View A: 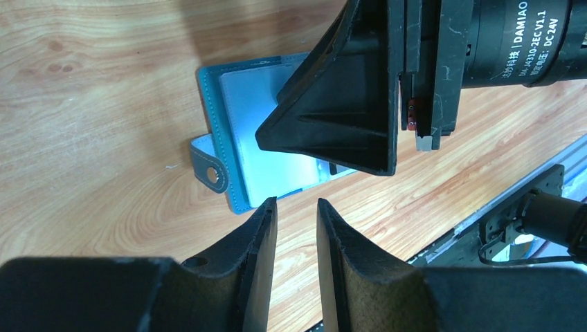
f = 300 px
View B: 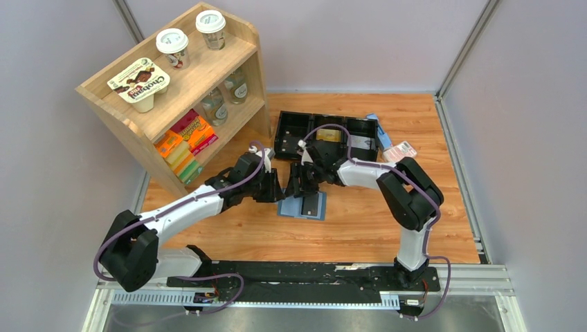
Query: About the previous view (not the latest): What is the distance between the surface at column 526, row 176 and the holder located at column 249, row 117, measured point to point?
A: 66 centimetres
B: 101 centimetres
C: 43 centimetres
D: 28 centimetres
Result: C: 43 centimetres
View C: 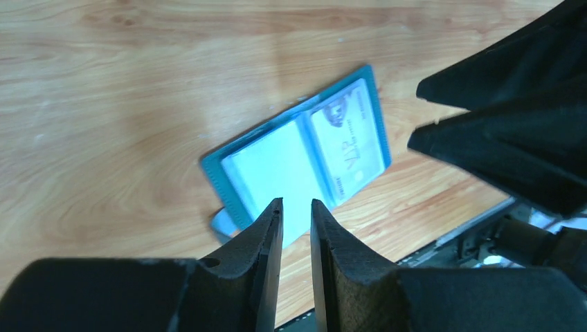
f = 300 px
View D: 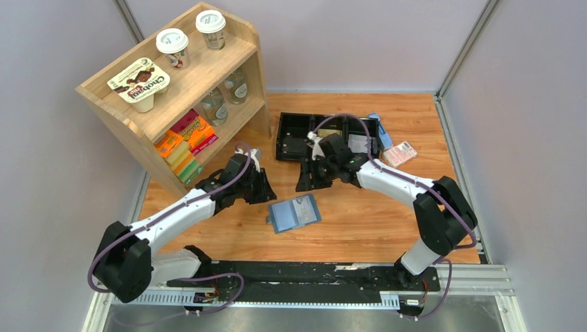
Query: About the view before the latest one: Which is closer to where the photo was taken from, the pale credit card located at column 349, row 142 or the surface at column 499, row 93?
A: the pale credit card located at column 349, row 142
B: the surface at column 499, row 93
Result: B: the surface at column 499, row 93
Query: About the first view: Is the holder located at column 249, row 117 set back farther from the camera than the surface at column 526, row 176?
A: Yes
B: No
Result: B: No
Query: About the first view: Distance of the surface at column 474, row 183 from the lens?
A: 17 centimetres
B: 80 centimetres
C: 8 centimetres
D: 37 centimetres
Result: D: 37 centimetres
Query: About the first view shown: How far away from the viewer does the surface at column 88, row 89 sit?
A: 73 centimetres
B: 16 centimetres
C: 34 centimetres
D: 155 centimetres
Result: B: 16 centimetres
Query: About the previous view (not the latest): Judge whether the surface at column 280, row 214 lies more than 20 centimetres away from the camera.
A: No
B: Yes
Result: A: No
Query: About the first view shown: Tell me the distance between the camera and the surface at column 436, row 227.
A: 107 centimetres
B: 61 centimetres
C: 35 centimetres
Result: C: 35 centimetres
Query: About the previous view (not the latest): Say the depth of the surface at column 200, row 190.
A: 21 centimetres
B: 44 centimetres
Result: A: 21 centimetres
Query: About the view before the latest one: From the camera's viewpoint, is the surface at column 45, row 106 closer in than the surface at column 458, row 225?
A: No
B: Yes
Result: B: Yes
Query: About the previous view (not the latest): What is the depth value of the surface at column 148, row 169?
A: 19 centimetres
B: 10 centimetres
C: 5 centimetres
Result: A: 19 centimetres
